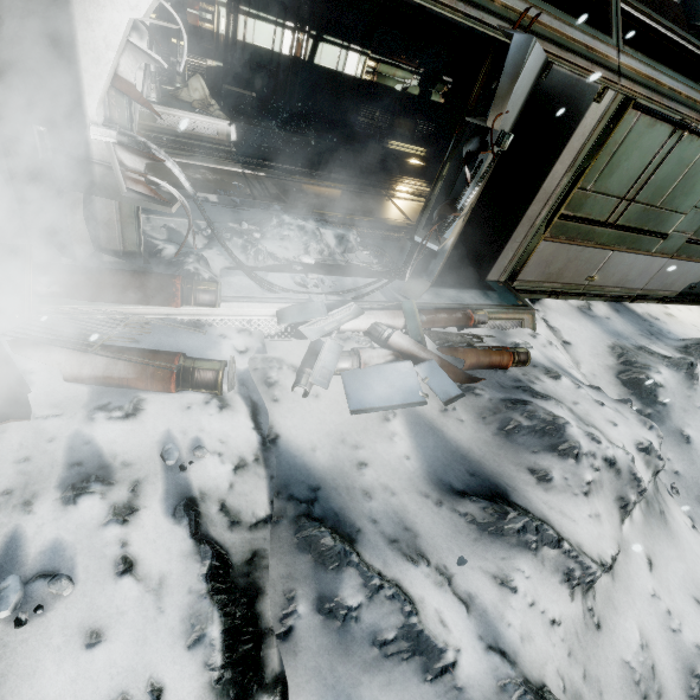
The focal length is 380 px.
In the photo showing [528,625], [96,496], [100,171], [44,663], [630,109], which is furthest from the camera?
[630,109]

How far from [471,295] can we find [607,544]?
3.46m

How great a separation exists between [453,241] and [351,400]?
107 inches

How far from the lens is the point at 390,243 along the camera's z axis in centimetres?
627

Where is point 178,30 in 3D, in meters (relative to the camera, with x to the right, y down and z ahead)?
(-3.51, -6.51, 7.76)

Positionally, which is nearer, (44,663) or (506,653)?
(44,663)

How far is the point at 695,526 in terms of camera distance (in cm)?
469

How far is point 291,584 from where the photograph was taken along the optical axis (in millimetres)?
2532

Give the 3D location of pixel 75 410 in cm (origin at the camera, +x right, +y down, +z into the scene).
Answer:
(-200, 44, 269)

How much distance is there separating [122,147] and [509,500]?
4.34 meters

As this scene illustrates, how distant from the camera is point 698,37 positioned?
7067mm

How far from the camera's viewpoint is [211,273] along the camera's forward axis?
402 centimetres

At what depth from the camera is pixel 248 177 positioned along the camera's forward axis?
7.90m

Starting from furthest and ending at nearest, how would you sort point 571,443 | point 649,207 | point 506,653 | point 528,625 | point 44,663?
1. point 649,207
2. point 571,443
3. point 528,625
4. point 506,653
5. point 44,663

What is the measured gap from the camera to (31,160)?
114 inches

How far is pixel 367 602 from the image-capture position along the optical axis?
2.39 metres

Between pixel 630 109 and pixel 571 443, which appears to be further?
pixel 630 109

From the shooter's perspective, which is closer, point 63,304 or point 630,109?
point 63,304

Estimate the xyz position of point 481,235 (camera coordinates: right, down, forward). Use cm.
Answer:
(188, -165, 554)

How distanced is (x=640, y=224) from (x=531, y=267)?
203 cm

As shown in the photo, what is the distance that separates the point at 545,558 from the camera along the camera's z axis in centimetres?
293

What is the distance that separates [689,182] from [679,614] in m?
6.15

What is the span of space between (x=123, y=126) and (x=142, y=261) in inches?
49.6
